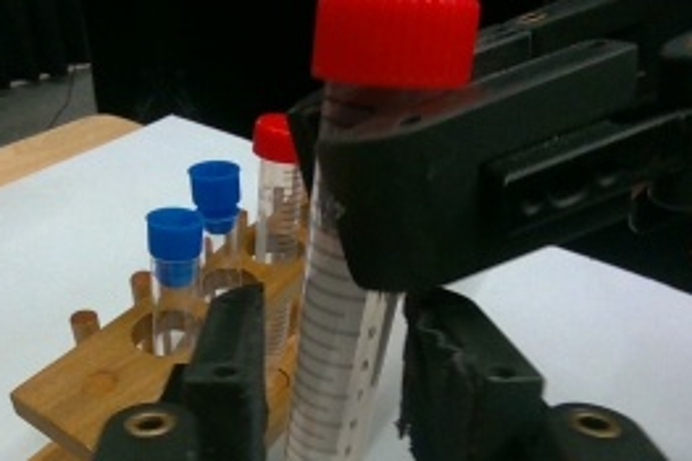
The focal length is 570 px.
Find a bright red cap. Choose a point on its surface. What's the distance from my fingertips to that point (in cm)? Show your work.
Where the fingertips would meet: pixel (332, 352), depth ~ 11.4 cm
Bright red cap: pixel (393, 43), depth ~ 7.2 cm
Forward = object depth - fingertip depth = 7.2 - 11.4 = -4.2 cm
Right of the fingertips ~ 0.4 cm
Down from the fingertips ~ -4.2 cm
Straight-line distance = sqrt(forward**2 + right**2 + down**2) = sqrt((-4.2)**2 + 0.4**2 + (-4.2)**2) = 6.0 cm
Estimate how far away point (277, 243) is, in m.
0.212
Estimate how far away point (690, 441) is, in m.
0.269
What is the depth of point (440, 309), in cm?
9.0
